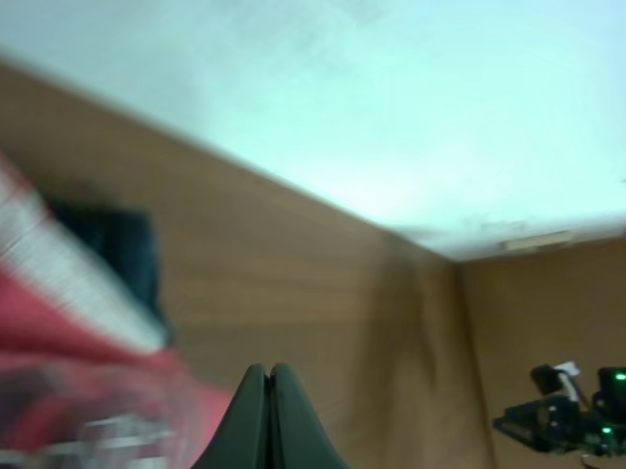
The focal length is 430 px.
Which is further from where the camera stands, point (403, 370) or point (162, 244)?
point (403, 370)

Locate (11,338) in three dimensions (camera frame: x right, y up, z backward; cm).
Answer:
(-12.1, -4.2, -15.7)

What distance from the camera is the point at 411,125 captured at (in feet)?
1.222

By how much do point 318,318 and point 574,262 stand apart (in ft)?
2.945

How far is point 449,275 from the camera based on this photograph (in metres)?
1.060

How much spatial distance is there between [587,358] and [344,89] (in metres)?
1.059

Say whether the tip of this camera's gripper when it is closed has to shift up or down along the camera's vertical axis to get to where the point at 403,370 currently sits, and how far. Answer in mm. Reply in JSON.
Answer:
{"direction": "down", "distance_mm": 172}

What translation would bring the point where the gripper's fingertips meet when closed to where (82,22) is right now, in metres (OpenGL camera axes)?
(-0.111, 0.145, -0.116)

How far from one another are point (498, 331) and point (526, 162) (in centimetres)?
78.5

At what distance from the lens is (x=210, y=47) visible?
0.244 meters

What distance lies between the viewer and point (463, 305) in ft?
3.733

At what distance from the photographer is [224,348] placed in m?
0.328

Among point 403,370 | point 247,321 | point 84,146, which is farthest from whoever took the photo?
point 403,370

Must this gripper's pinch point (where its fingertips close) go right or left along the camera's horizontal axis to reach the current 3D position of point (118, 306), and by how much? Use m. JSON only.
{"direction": "left", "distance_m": 0.077}

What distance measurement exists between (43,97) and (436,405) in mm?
742

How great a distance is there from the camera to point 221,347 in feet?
1.064

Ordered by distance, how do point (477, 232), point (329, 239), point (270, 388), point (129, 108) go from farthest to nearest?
point (477, 232) → point (329, 239) → point (129, 108) → point (270, 388)

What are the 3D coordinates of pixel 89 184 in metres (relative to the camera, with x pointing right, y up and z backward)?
(-0.140, 0.032, -0.253)

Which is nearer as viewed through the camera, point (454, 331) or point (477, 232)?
point (477, 232)

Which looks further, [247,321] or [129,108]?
[247,321]

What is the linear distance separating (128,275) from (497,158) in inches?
15.99

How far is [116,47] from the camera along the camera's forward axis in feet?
0.761

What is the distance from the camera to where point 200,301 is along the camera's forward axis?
315 millimetres

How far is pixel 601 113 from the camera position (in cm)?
39.7

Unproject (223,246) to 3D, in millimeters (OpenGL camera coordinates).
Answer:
(-76, -11, -353)

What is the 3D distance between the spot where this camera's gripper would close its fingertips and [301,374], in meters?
0.336

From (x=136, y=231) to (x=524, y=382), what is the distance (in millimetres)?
1148
